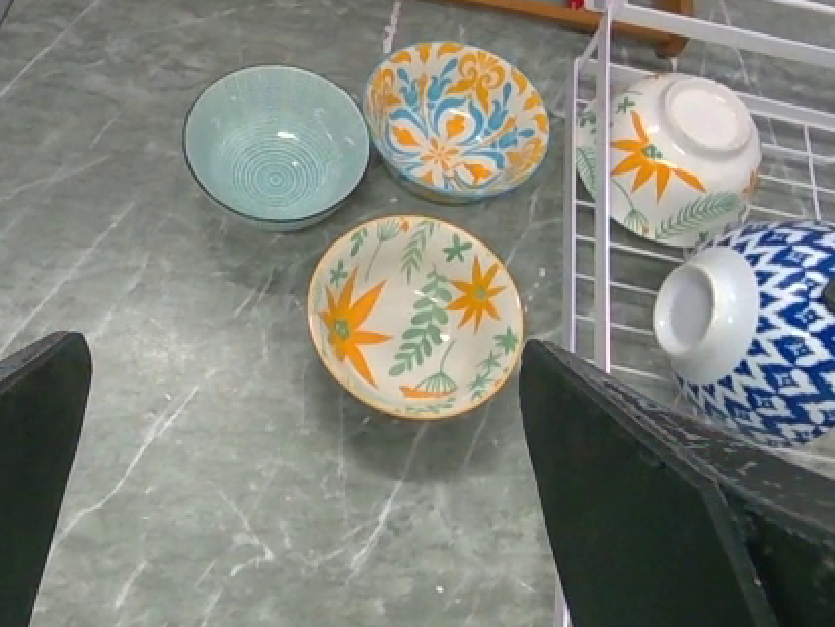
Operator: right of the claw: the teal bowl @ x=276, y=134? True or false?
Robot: False.
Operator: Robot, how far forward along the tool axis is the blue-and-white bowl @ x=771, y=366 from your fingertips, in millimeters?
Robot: Approximately 111mm.
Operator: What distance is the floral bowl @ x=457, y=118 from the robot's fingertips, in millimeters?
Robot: Approximately 431mm.
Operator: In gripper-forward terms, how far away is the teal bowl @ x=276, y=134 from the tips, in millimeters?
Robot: Approximately 300mm.
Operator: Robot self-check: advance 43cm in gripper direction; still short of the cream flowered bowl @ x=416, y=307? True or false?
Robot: False.
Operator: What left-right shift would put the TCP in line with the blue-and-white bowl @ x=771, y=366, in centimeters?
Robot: Right by 20.7cm.
